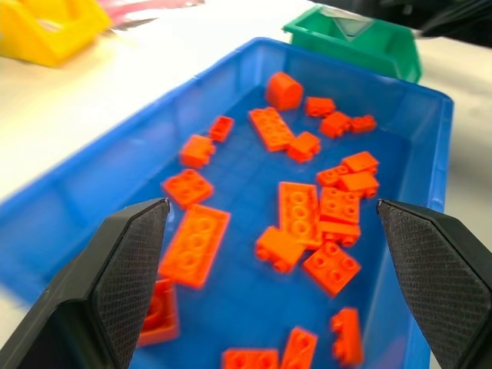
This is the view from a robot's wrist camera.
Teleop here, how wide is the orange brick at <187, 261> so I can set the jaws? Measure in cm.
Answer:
3 centimetres
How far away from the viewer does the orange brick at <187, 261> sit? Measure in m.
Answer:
0.21 metres
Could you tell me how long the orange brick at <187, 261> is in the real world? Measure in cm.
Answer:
6 centimetres
